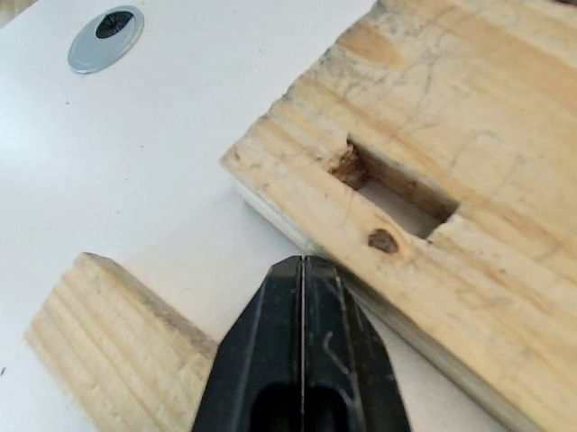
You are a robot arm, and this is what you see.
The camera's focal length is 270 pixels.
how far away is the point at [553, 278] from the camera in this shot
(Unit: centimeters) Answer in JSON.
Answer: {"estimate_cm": 6.8}
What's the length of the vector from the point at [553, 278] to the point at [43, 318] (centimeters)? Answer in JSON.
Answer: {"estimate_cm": 17.8}
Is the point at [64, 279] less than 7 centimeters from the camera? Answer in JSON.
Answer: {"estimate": false}
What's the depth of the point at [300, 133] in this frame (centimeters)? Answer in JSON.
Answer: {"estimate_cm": 9.9}
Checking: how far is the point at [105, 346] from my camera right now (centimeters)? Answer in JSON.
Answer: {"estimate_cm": 10.1}
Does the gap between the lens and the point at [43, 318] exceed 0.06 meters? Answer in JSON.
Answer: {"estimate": true}
